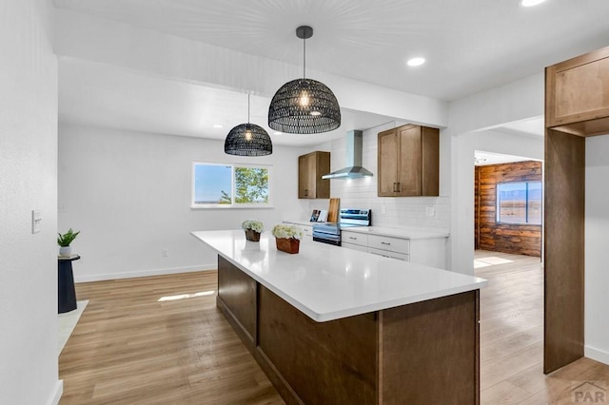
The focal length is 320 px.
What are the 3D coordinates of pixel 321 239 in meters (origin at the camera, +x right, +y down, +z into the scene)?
(0.27, 0.59, 5.16)

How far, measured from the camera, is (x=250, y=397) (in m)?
2.06

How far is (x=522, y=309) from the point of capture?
12.2 ft

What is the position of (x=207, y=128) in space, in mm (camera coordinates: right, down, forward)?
(-1534, -1171, 5090)

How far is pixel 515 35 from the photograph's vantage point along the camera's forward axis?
93.6 inches

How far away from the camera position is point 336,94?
312 cm

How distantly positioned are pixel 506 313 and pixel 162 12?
4.32 meters

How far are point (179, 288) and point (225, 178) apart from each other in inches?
91.5

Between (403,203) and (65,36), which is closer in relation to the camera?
(65,36)

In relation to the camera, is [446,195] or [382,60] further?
[446,195]

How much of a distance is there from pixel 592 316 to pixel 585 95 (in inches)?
68.9

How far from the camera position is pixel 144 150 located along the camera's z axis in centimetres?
540

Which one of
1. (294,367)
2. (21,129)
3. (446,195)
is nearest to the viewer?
(21,129)

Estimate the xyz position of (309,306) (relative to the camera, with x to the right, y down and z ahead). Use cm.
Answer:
(2, 41, 126)

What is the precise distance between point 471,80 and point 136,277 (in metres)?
5.49

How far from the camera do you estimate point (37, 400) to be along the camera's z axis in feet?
5.42

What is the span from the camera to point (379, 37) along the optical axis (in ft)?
7.95

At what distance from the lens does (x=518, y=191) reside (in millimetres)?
7762

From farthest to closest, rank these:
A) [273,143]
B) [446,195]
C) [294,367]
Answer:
[273,143]
[446,195]
[294,367]

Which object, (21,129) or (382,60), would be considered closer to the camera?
(21,129)

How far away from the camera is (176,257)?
5641mm

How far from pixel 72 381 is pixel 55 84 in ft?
6.67

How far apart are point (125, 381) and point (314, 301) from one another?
1812 millimetres
